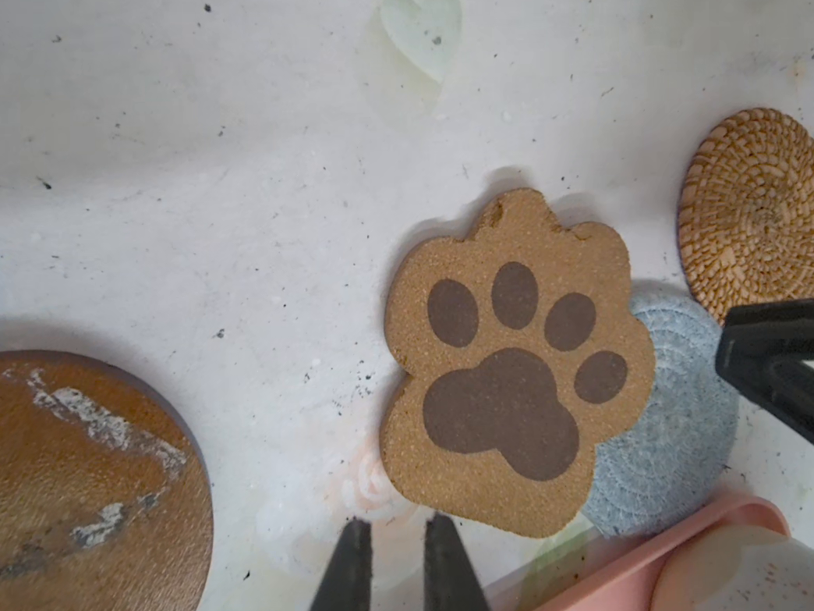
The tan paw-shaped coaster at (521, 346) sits 21 cm from the camera.
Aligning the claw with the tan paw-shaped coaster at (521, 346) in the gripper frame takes 5 cm to the right and 4 cm down.
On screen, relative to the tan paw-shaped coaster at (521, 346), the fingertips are lower.
